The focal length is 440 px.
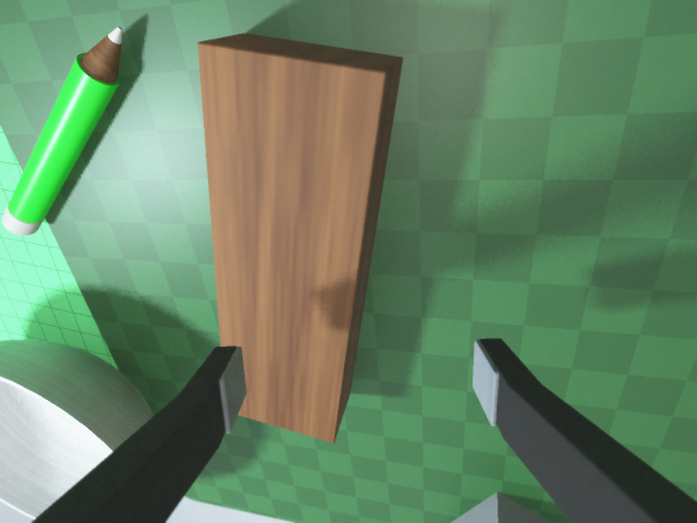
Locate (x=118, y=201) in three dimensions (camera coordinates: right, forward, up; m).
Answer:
(-0.107, 0.205, 0.028)

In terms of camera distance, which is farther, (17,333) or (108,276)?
(17,333)

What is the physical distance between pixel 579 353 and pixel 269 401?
137 mm

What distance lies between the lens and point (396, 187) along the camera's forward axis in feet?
0.550

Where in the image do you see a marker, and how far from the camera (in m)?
(65, 134), 0.175 m

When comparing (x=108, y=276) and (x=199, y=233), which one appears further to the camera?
(x=108, y=276)

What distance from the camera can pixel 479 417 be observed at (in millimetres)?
219

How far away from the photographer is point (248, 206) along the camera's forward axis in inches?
5.94

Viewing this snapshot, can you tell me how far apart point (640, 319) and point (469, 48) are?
12.0cm

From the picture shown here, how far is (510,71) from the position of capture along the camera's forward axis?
0.138m

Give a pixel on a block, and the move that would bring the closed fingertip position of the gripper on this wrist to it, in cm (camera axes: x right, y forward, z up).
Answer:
[294,214], offset (-2.1, -0.4, 5.2)

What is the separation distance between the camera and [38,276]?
24.9 centimetres

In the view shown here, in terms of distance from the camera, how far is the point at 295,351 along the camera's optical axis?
0.597 ft

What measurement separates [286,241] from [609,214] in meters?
0.112

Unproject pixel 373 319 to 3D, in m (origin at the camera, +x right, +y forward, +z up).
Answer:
(0.011, 0.204, -0.027)

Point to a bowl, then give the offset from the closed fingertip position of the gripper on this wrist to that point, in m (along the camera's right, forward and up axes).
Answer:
(46,434), offset (-0.213, 0.155, -0.084)

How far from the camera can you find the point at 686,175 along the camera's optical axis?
0.462 ft

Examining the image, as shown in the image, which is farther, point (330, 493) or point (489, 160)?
point (330, 493)

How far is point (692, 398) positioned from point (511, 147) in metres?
0.133

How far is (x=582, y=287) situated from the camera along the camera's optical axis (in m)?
0.169
